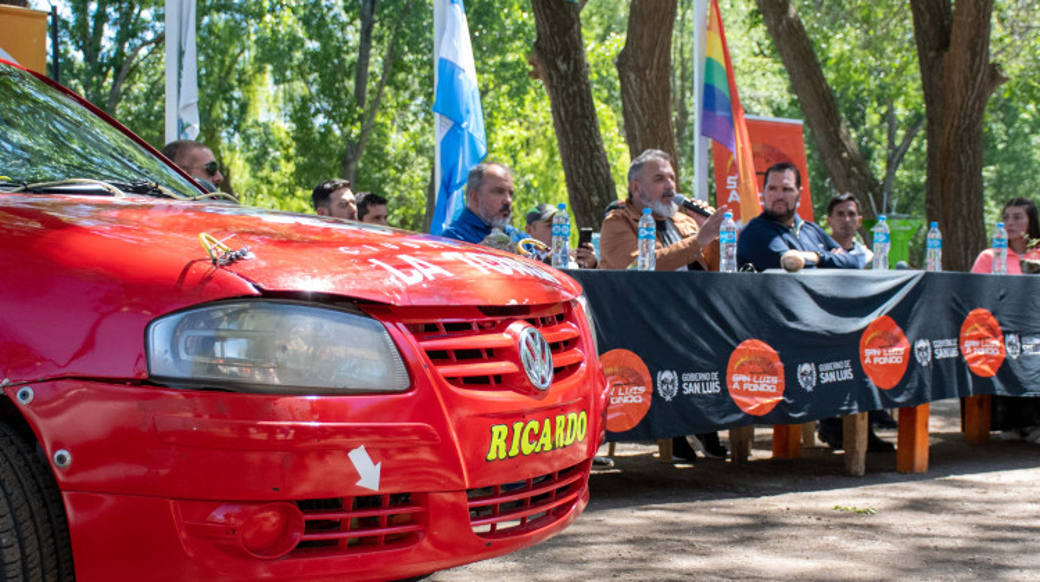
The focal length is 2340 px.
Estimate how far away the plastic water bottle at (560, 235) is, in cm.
1260.2
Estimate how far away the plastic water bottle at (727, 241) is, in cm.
1302.0
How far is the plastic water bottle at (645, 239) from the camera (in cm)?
1269.1
